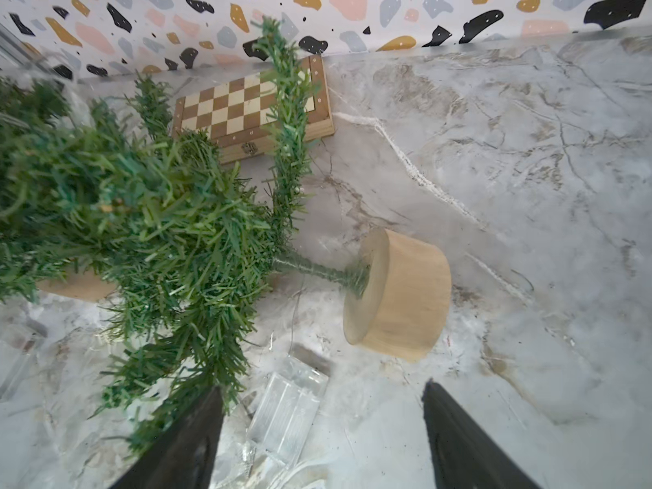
Query: What's the horizontal offset of the chessboard near (242,106) from the tool tip in this view? Roughly is fine. Write numbers in words.
Result: left: five inches
Query: How deep is the chessboard near (242,106) relative to the fingertips, in the gripper's pointing direction? Roughly is fine. Write numbers in words.
Result: fifteen inches
